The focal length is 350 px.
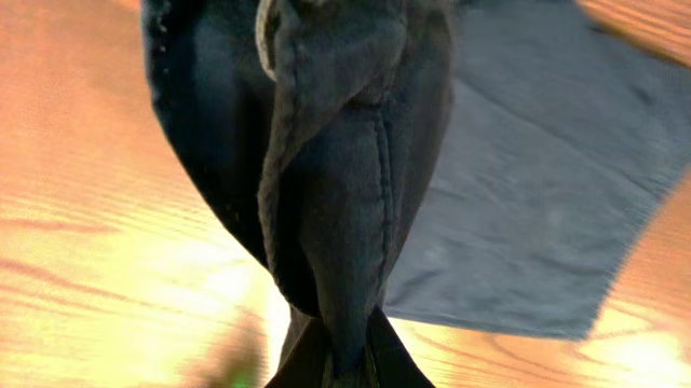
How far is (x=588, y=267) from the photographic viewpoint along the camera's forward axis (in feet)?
1.138

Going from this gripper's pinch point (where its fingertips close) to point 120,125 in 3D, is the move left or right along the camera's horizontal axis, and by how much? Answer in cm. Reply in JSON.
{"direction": "left", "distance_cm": 18.3}

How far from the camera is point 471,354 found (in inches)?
14.56

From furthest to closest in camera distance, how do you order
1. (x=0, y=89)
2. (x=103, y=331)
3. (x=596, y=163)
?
1. (x=103, y=331)
2. (x=596, y=163)
3. (x=0, y=89)

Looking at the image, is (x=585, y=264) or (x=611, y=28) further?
(x=585, y=264)

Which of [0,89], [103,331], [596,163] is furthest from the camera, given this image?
[103,331]

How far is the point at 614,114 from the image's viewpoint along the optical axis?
0.303 metres

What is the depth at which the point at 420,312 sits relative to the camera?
13.80 inches

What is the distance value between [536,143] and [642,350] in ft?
0.914

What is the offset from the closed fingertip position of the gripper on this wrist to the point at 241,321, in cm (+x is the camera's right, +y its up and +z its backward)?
(-10.3, -9.1, -24.6)

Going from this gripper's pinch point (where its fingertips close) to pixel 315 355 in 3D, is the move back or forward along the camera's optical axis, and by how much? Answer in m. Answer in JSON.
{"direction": "back", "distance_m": 0.029}

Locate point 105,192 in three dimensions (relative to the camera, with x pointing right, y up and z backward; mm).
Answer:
(-207, 2, -296)

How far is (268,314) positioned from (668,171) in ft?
1.310

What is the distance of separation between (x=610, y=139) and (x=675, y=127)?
5.9 cm

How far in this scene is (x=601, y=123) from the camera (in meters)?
0.304

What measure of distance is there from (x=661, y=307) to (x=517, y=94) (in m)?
0.286

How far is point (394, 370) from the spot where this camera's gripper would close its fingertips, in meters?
0.036

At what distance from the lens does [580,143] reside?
30.9cm

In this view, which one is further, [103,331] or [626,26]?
[103,331]

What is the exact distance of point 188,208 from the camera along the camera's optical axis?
0.305 metres

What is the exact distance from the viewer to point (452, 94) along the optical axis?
0.949ft

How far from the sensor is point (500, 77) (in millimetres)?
288

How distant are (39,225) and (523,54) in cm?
43.5

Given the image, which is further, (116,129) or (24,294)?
(24,294)

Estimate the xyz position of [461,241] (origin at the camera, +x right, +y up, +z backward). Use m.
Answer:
(0.107, -0.045, -0.330)

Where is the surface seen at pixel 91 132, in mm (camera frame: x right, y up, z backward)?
(-208, 51, -281)

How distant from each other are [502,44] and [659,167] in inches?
7.58
